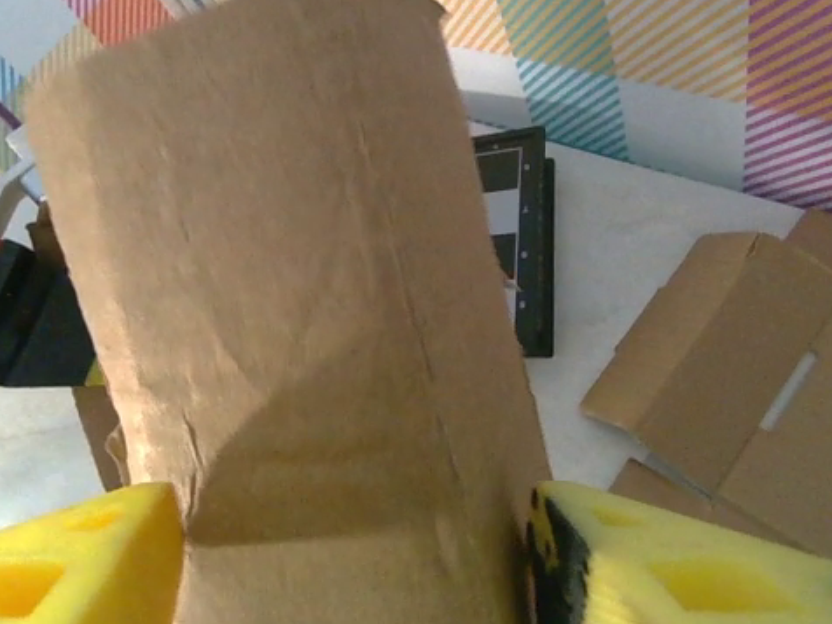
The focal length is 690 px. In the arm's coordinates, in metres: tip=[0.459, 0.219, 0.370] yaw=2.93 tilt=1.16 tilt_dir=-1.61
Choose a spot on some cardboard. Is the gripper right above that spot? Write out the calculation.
Cardboard: pixel (257, 165)
Going straight down, the gripper lands at: (352, 518)
Error right in the picture ≈ 0.002 m
Error up in the picture ≈ 0.031 m
Picture right, in the arm's axes = (cos(yaw), sin(yaw)) = (cos(2.93), sin(2.93)) = (-0.978, 0.210)
Picture up, in the arm's axes = (-sin(yaw), cos(yaw)) = (-0.210, -0.978)
Move = error right * picture right + error up * picture up = 0.002 * (-0.978, 0.210) + 0.031 * (-0.210, -0.978) = (-0.008, -0.030) m
Target = tip + move = (0.459, 0.219) + (-0.008, -0.030) = (0.451, 0.189) m
Distance to move = sqrt((-0.008)^2 + (-0.030)^2) = 0.031 m
Lined up (within 0.02 m)? 0.031 >= 0.02, so no
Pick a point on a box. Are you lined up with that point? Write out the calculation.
Box: pixel (759, 378)
Going straight down, the gripper lands at: (352, 518)
Error right in the picture ≈ 0.123 m
Error up in the picture ≈ 0.161 m
Picture right, in the arm's axes = (cos(yaw), sin(yaw)) = (cos(2.93), sin(2.93)) = (-0.978, 0.210)
Picture up, in the arm's axes = (-sin(yaw), cos(yaw)) = (-0.210, -0.978)
Move = error right * picture right + error up * picture up = 0.123 * (-0.978, 0.210) + 0.161 * (-0.210, -0.978) = (-0.154, -0.132) m
Target = tip + move = (0.459, 0.219) + (-0.154, -0.132) = (0.305, 0.087) m
Distance to move = sqrt((-0.154)^2 + (-0.132)^2) = 0.203 m
Lined up (within 0.02 m)? 0.203 >= 0.02, so no
